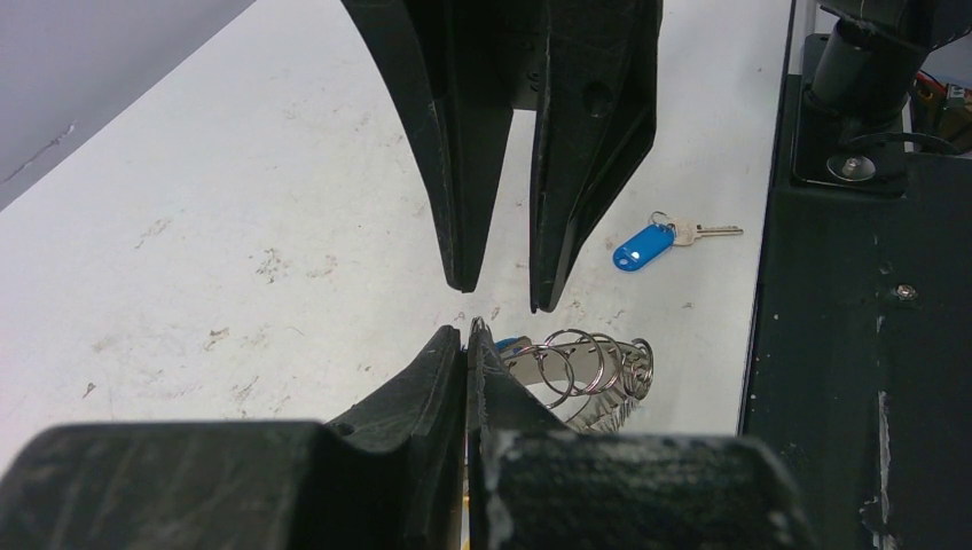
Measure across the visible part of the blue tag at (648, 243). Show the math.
Physical size ≈ 4.8 cm
Edges: (617, 266), (670, 228)
Size in pixels = √((670 - 617)² + (266 - 228)²) = 65 px
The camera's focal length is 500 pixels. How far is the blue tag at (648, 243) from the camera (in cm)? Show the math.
Distance from the camera = focal length × physical size / size in pixels = 500 × 4.8 / 65 = 36.9 cm
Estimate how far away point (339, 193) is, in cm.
43.8
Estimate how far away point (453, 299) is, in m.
0.351
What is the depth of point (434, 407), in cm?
8.6
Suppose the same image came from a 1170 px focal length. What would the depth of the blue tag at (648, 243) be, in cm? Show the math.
Distance from the camera = focal length × physical size / size in pixels = 1170 × 4.8 / 65 = 86.4 cm
